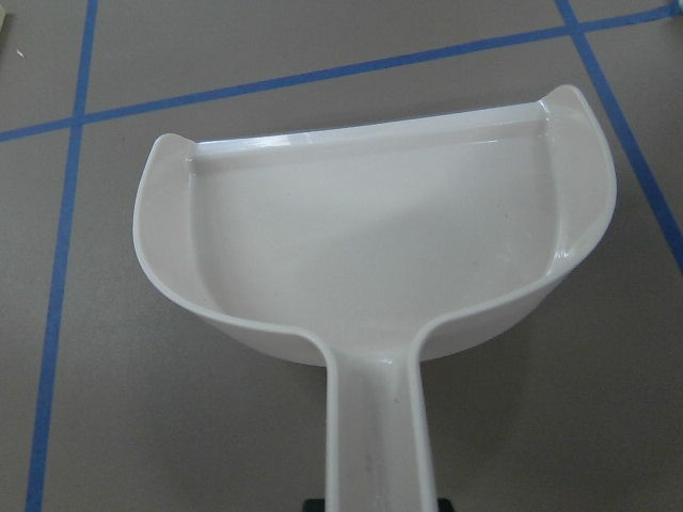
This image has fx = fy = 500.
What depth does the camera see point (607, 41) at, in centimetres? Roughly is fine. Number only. 36
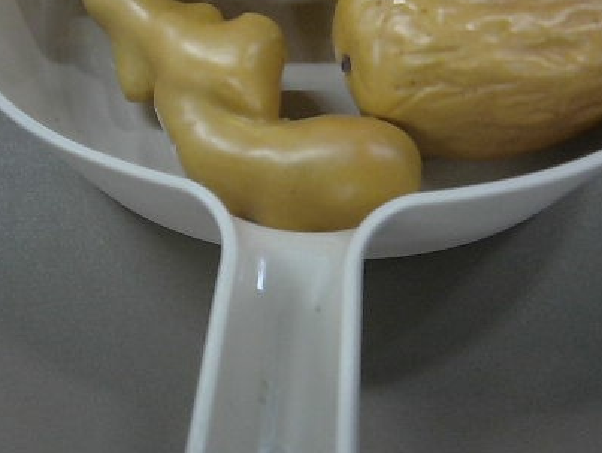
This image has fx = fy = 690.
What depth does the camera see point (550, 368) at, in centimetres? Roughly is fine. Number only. 20
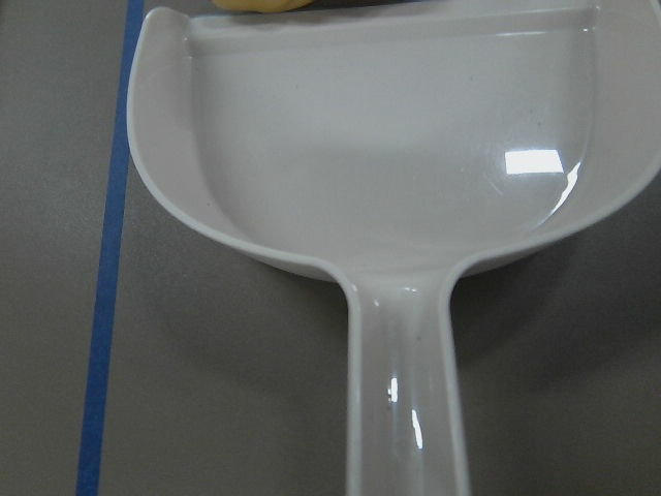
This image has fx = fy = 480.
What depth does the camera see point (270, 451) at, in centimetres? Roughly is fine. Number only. 20
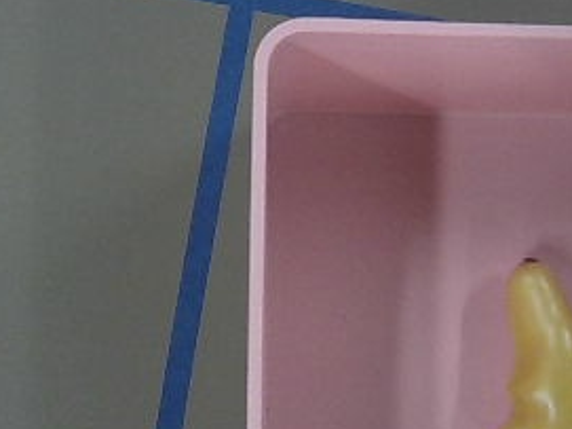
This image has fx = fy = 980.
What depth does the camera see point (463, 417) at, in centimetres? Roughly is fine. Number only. 38
